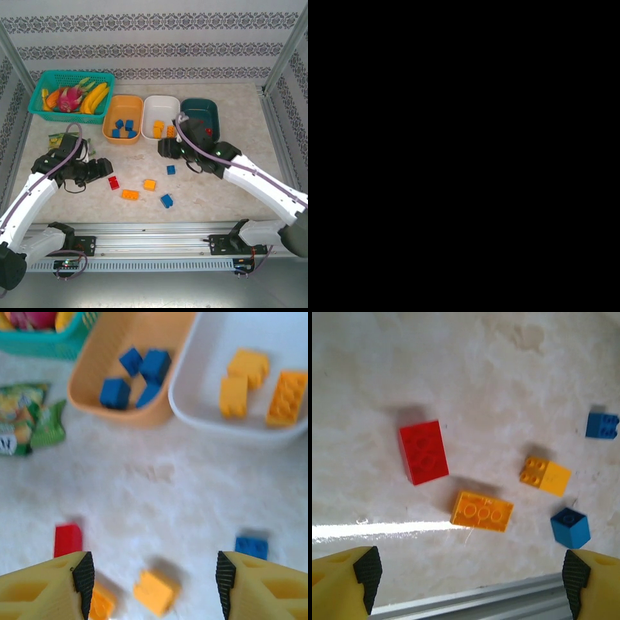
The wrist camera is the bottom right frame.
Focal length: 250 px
Q: Is the long orange brick at pixel (481, 511) more in the foreground than the red brick at pixel (423, 452)? Return a boolean.
A: false
Q: The spot at pixel (548, 371): less than 10 cm from camera? Return a boolean.
A: false
Q: Give me the range from the camera to the spot at pixel (513, 556). Measure in cm.
A: 30 cm
